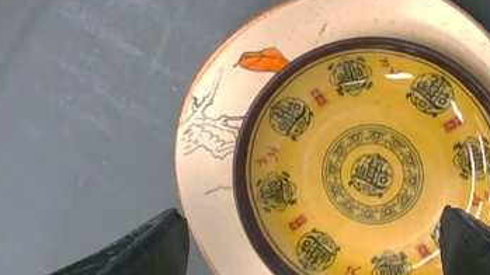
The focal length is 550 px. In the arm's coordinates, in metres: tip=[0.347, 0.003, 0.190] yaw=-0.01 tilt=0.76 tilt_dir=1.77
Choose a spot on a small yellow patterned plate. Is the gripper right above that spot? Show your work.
Small yellow patterned plate: at (369, 173)
Where the gripper would land: (370, 147)
Offset right in the image ~ 0.000 m
Offset up in the image ~ -0.015 m
Image right, in the arm's axes = (cos(yaw), sin(yaw)) = (cos(-0.01), sin(-0.01)) = (1.000, -0.010)
Image up, in the arm's axes = (-sin(yaw), cos(yaw)) = (0.010, 1.000)
Move = offset right * image right + offset up * image up = 0.000 * (1.000, -0.010) + (-0.015) * (0.010, 1.000) = (0.000, -0.015) m
Goal = tip + move = (0.347, 0.003) + (0.000, -0.015) = (0.347, -0.012) m
Length of the move = sqrt(0.000**2 + (-0.015)**2) = 0.015 m
Lined up (within 0.02 m)? 0.015 < 0.02, so yes
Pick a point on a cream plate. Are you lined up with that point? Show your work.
Cream plate: at (215, 184)
Where the gripper would land: (370, 147)
Offset right in the image ~ -0.088 m
Offset up in the image ~ -0.025 m
Image right, in the arm's axes = (cos(yaw), sin(yaw)) = (cos(-0.01), sin(-0.01)) = (1.000, -0.010)
Image up, in the arm's axes = (-sin(yaw), cos(yaw)) = (0.010, 1.000)
Move = offset right * image right + offset up * image up = -0.088 * (1.000, -0.010) + (-0.025) * (0.010, 1.000) = (-0.088, -0.024) m
Goal = tip + move = (0.347, 0.003) + (-0.088, -0.024) = (0.259, -0.021) m
Length of the move = sqrt((-0.088)**2 + (-0.024)**2) = 0.091 m
Lined up (within 0.02 m)? 0.091 >= 0.02, so no
